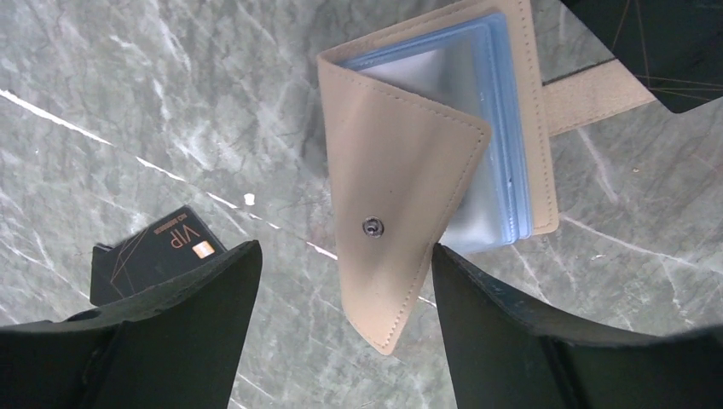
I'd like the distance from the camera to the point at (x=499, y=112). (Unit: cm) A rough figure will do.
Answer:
15
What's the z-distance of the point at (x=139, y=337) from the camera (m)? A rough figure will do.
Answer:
0.07
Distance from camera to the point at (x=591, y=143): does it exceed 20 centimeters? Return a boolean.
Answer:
False
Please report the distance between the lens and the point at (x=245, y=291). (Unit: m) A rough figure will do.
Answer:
0.13
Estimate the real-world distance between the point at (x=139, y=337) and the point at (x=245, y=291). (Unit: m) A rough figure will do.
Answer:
0.06
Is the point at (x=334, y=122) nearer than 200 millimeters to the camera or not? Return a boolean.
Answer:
True
